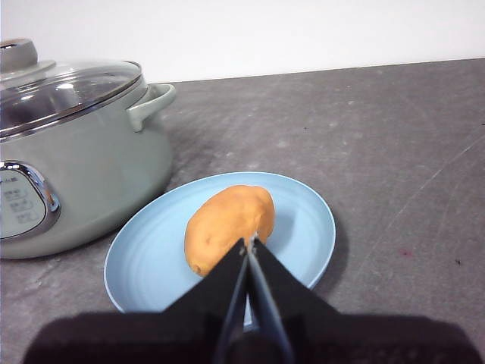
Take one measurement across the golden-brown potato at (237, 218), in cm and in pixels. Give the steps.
Real size ~ 8.5 cm
Endpoints: (184, 249), (272, 199)
Size in pixels = sqrt((272 - 184)**2 + (249 - 199)**2) = 101 px
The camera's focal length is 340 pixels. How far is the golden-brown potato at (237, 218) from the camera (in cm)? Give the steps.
Distance from the camera = focal length * real size / size in pixels = 340 * 8.5 / 101 = 28.6 cm
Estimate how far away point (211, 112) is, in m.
0.644
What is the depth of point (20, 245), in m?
0.313
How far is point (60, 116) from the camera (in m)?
0.291
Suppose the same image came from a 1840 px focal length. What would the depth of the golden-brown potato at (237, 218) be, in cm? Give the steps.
Distance from the camera = focal length * real size / size in pixels = 1840 * 8.5 / 101 = 154.9 cm
